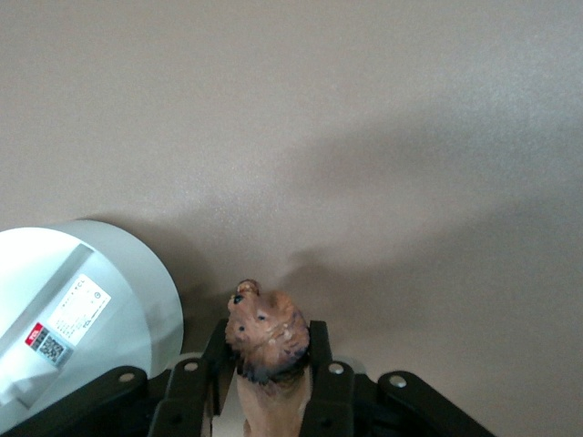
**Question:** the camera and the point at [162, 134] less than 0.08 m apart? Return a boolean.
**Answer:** false

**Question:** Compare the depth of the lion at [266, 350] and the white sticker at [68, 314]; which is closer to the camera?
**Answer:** Pretty sure it's the lion.

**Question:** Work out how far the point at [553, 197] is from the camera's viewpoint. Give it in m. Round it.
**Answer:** 0.18 m from the camera.

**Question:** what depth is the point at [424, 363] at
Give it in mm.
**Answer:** 192 mm from the camera.

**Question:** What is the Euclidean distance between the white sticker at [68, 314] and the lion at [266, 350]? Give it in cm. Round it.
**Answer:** It comes to 12 cm.

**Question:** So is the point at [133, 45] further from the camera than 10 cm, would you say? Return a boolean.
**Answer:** true

